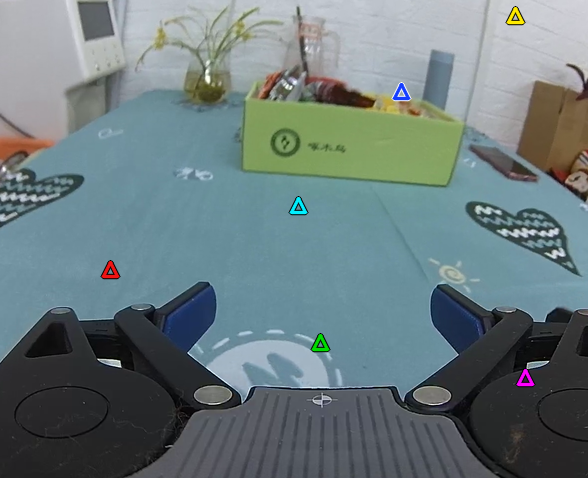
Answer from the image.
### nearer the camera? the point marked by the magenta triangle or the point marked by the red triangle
the point marked by the magenta triangle

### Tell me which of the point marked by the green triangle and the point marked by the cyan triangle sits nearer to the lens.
the point marked by the green triangle

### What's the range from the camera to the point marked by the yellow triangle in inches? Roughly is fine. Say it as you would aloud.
thirty inches

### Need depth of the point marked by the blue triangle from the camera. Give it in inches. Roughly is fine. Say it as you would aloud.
thirty-six inches

